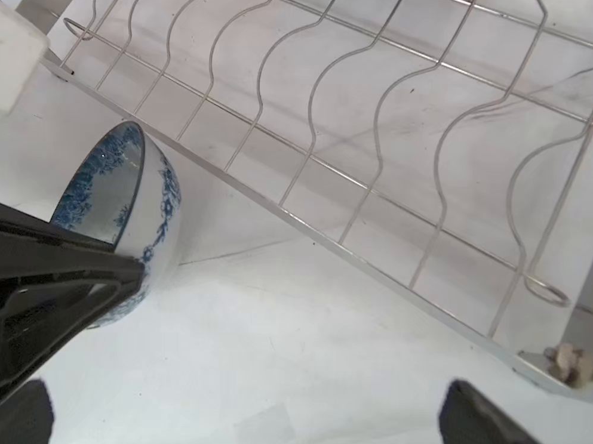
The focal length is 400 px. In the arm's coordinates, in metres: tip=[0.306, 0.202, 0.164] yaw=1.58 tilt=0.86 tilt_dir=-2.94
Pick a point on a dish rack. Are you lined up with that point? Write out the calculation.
Dish rack: pixel (461, 138)
Going straight down, the gripper lands at: (296, 367)
Offset right in the image ≈ 0.110 m
Offset up in the image ≈ 0.122 m
Image right, in the arm's axes = (cos(yaw), sin(yaw)) = (cos(1.58), sin(1.58)) = (-0.009, 1.000)
Image up, in the arm's axes = (-sin(yaw), cos(yaw)) = (-1.000, -0.009)
Move = offset right × image right + offset up × image up = 0.110 × (-0.009, 1.000) + 0.122 × (-1.000, -0.009) = (-0.123, 0.109) m
New position = tip + move = (0.306, 0.202) + (-0.123, 0.109) = (0.183, 0.311) m
Distance to move = √((-0.123)² + 0.109²) = 0.164 m
Lined up (within 0.02 m)? 0.164 ≥ 0.02, so no
